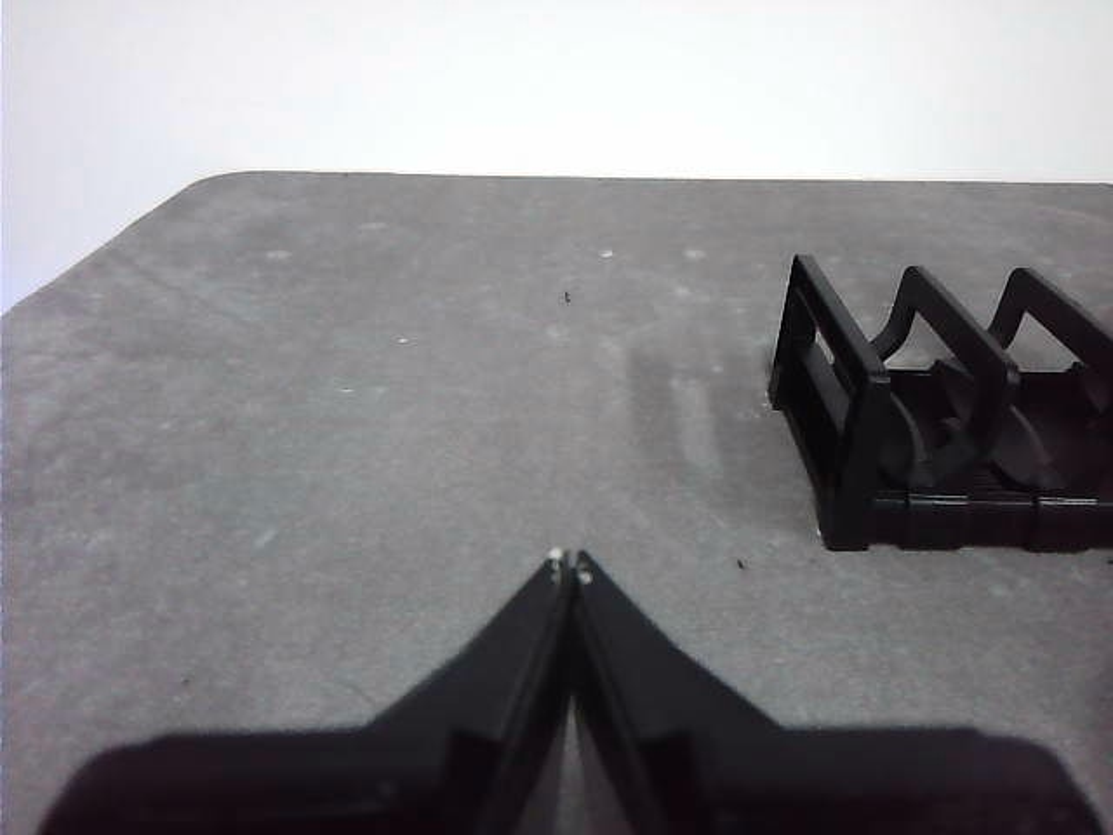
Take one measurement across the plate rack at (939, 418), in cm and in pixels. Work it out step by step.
True size: about 11.4 cm
Edges: (939, 282), (939, 548)
Size in pixels = 548 - 282 = 266 px
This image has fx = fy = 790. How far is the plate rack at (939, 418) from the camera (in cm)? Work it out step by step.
Distance from the camera = focal length * true size / size in pixels = 790 * 11.4 / 266 = 33.9 cm
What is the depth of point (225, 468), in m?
0.35
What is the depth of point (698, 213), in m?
0.66
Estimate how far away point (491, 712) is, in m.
0.08
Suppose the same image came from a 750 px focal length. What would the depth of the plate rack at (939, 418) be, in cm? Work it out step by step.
Distance from the camera = focal length * true size / size in pixels = 750 * 11.4 / 266 = 32.1 cm
